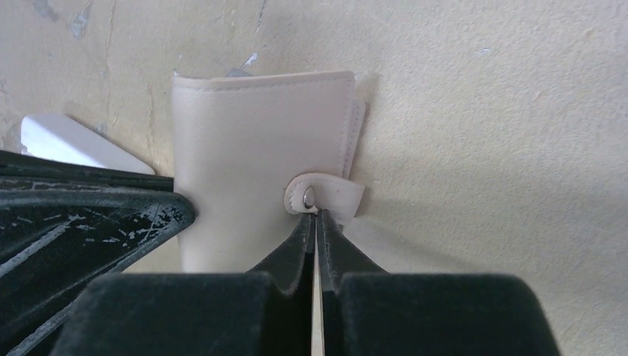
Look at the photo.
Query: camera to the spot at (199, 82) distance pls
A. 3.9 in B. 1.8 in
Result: A. 3.9 in
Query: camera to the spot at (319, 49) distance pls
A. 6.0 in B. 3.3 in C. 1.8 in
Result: A. 6.0 in
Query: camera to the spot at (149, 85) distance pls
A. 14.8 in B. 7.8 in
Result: B. 7.8 in
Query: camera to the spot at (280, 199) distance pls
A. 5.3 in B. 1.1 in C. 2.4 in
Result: A. 5.3 in
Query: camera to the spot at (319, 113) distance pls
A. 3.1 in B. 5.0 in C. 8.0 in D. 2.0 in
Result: B. 5.0 in
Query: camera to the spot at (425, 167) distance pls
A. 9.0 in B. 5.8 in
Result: B. 5.8 in
